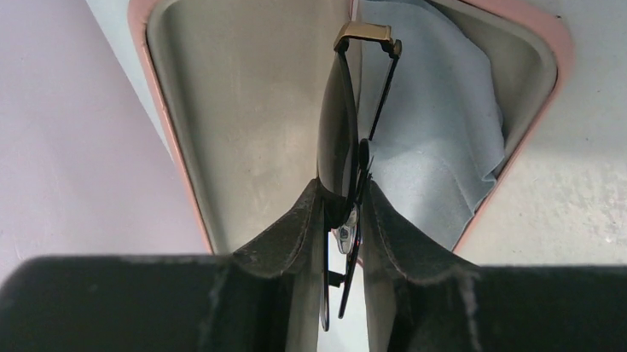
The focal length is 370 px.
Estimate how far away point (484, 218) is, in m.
0.150
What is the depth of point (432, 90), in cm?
11.4
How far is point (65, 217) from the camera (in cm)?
47.7
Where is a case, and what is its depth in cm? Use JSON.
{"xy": [237, 17], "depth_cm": 10.3}
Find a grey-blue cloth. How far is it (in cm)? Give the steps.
Location: (436, 147)
Edge pixels: (379, 122), (500, 113)
Span in the image = √((500 - 379)² + (122 - 113)²) = 121 px
Physical span ≈ 4.1 cm
Distance = focal length × physical span / span in the image = 370 × 4.1 / 121 = 12.5 cm
